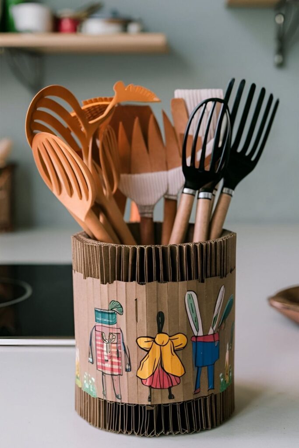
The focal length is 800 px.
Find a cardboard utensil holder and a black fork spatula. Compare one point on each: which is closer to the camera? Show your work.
Cardboard utensil holder: at (154, 334), depth: about 65.4 cm
Black fork spatula: at (244, 154), depth: about 74.1 cm
Compare the depths: 65.4 < 74.1
Answer: cardboard utensil holder
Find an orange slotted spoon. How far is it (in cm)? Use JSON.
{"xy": [68, 180], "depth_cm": 69.5}
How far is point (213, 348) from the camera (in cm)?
67.6
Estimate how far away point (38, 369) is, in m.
0.823
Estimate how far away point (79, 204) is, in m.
0.687
